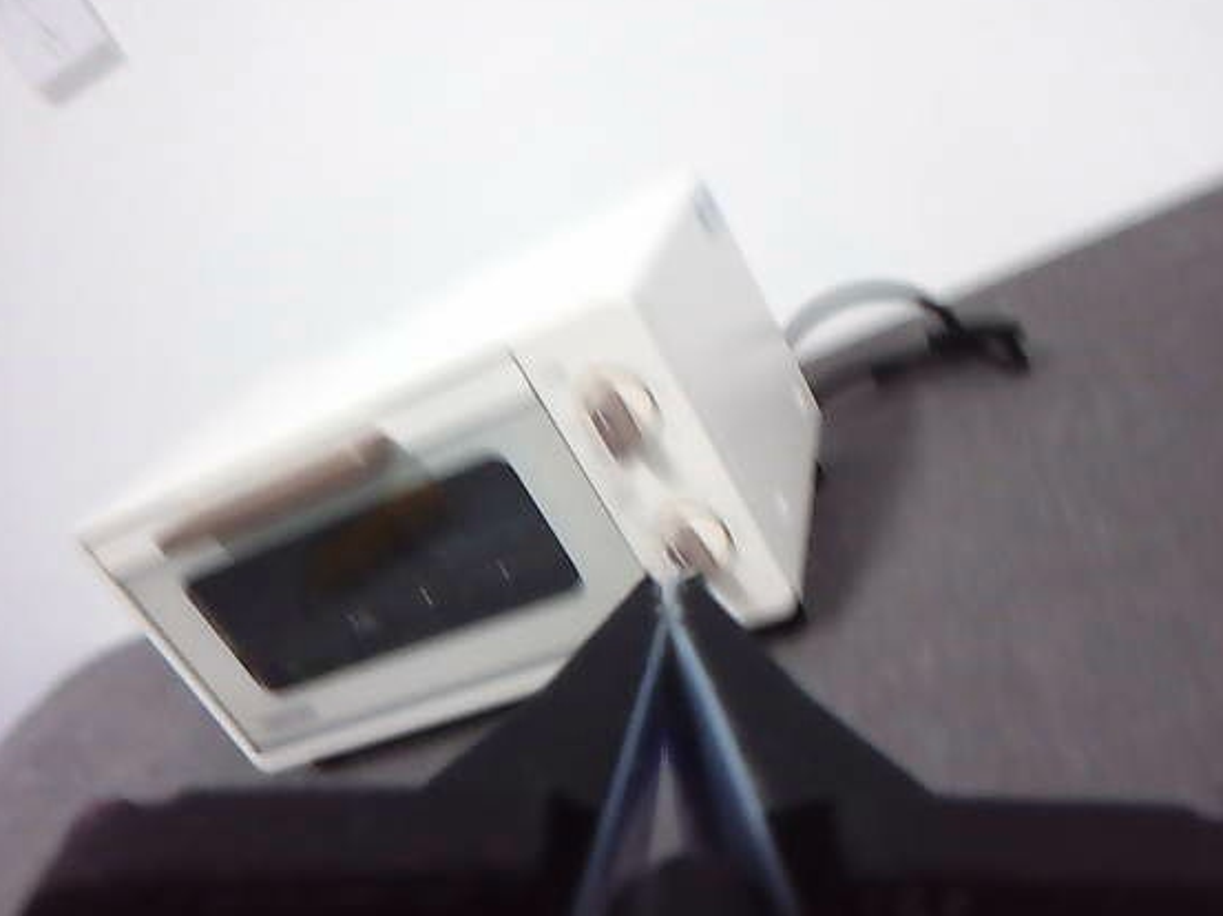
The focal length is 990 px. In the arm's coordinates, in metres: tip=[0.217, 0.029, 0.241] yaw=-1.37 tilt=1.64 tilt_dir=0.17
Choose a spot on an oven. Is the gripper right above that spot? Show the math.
Oven: pixel (485, 501)
Where the gripper would land: below the picture
Gap right in the picture ≈ -0.136 m
Gap up in the picture ≈ 0.350 m
Picture right, in the arm's axes = (cos(yaw), sin(yaw)) = (cos(-1.37), sin(-1.37)) = (0.199, -0.980)
Picture up, in the arm's axes = (-sin(yaw), cos(yaw)) = (0.980, 0.199)
Move = gap right × picture right + gap up × picture up = -0.136 × (0.199, -0.980) + 0.350 × (0.980, 0.199) = (0.316, 0.203) m
New position = tip + move = (0.217, 0.029) + (0.316, 0.203) = (0.533, 0.232) m
Distance to move = √(0.316² + 0.203²) = 0.376 m
Lined up (within 0.02 m)? 0.376 ≥ 0.02, so no
